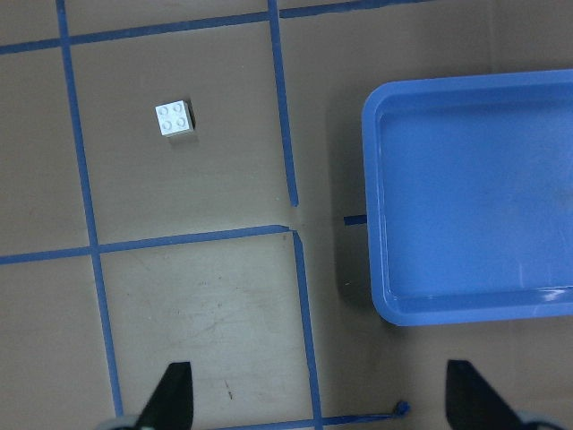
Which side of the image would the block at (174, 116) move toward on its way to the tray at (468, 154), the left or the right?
right

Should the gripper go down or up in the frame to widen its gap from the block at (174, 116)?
down

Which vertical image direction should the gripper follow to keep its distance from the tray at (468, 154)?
down

